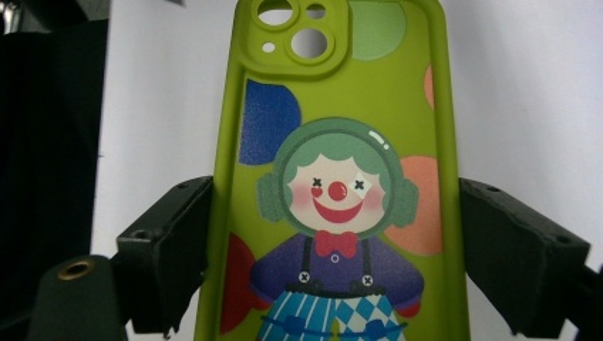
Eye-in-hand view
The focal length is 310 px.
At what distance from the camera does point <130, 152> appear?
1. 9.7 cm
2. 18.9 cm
2.
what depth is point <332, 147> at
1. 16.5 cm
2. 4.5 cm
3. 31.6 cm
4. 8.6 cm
4.
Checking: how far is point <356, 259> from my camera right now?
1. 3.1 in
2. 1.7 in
1.
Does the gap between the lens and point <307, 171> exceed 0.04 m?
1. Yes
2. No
1.
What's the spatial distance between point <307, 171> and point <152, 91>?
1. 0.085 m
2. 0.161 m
2.
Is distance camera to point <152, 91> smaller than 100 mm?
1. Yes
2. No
2.
